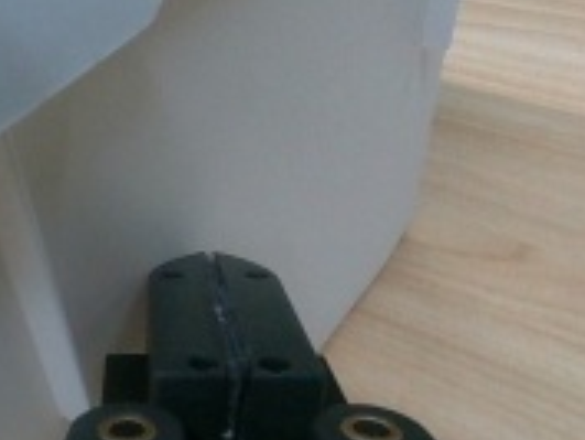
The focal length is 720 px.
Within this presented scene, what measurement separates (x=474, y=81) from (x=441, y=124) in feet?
0.095

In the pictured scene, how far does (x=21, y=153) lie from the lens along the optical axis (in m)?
0.071

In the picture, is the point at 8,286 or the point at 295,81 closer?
the point at 8,286

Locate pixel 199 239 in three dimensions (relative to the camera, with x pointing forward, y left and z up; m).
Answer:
(0.108, 0.014, -0.003)

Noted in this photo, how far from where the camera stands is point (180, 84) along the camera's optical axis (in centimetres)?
8.9

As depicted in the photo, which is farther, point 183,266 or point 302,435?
point 183,266

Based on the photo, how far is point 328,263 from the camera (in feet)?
0.565

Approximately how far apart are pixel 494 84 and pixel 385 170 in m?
0.104

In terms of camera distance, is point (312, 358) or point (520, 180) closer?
point (312, 358)

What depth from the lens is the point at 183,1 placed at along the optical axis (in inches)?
3.36

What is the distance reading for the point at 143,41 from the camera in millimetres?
81

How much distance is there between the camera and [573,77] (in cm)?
27.2

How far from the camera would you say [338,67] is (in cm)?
13.6

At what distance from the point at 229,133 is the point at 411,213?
119 millimetres

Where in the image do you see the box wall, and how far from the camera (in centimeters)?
(262, 100), 10.9 centimeters

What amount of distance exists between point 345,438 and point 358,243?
0.112 metres

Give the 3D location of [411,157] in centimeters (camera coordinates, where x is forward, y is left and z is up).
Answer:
(19.8, -2.9, 1.6)

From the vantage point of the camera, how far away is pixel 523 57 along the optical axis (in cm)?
28.4
